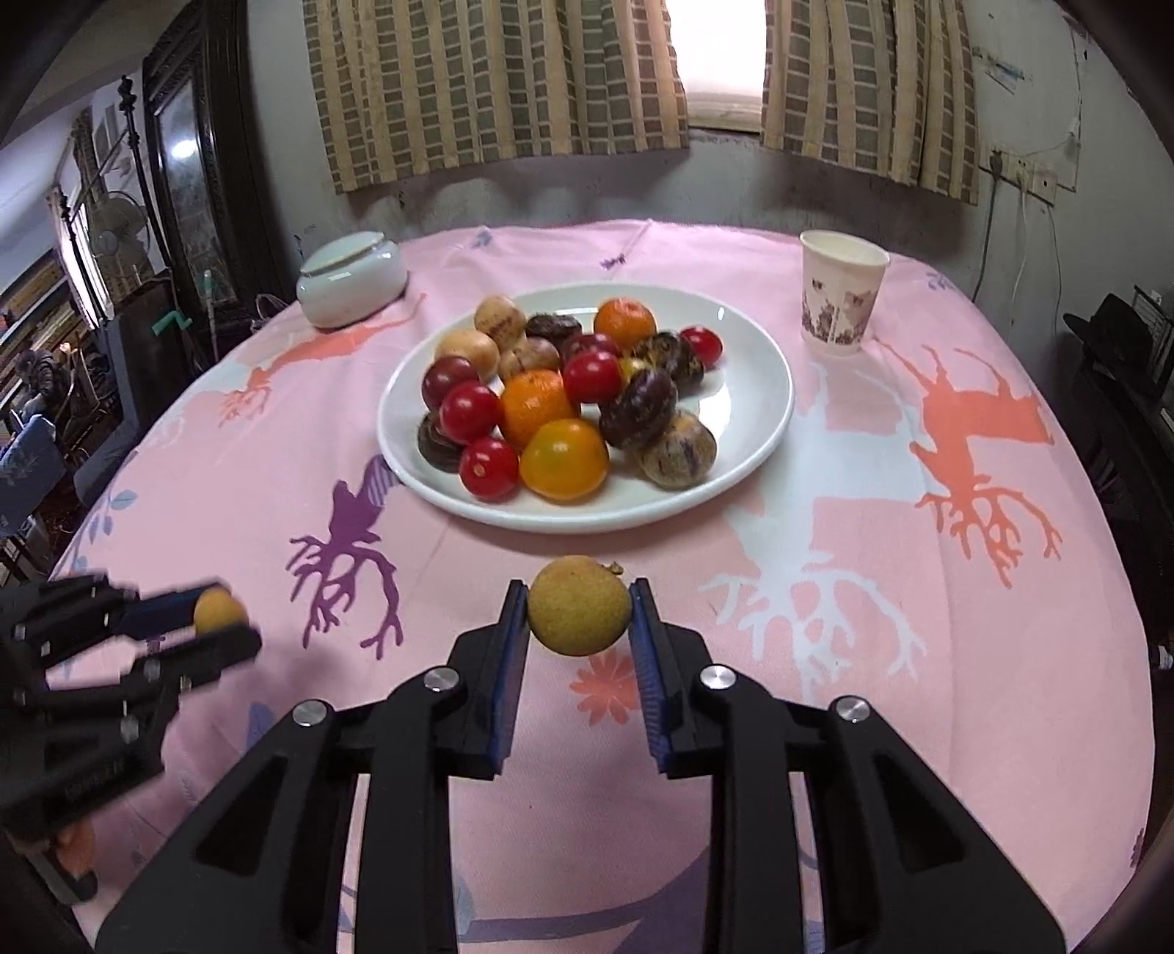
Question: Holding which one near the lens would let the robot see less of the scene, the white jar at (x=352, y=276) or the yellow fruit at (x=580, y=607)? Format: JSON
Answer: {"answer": "the white jar"}

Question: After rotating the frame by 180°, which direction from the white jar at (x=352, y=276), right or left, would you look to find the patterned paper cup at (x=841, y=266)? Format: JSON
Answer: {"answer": "left"}

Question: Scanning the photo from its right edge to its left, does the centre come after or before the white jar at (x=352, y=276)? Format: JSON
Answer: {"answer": "before"}

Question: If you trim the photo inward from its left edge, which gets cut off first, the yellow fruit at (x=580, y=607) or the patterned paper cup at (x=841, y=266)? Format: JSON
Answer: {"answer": "the yellow fruit"}

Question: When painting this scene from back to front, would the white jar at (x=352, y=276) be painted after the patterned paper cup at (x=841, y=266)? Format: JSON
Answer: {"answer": "no"}

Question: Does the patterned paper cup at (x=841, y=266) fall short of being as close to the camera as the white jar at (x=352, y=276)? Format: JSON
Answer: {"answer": "no"}

